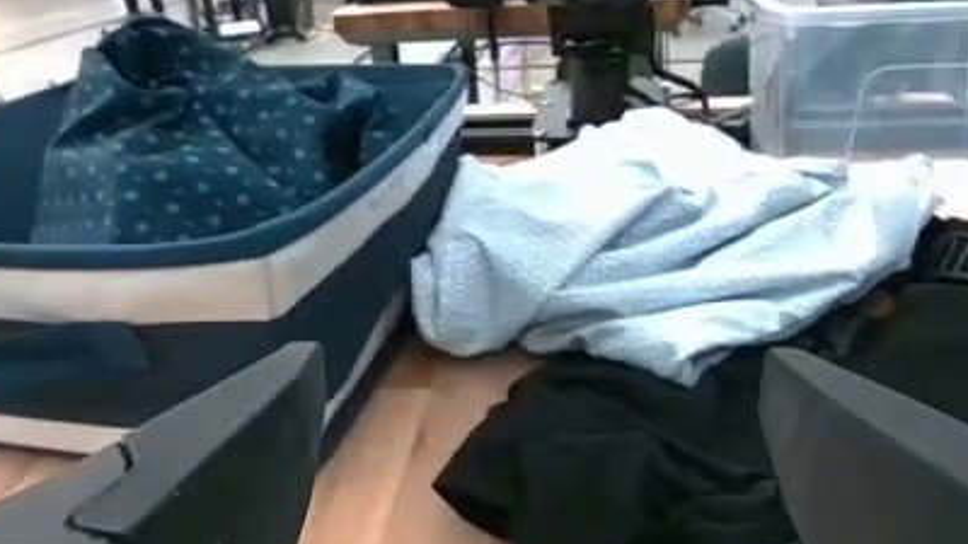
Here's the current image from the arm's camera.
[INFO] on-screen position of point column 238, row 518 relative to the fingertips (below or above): below
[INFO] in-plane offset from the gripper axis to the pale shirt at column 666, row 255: 8.8cm right, 8.0cm down
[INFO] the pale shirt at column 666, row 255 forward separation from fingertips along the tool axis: 28.8cm
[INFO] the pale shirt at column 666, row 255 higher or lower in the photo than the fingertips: higher
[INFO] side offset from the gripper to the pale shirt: 8.8cm right
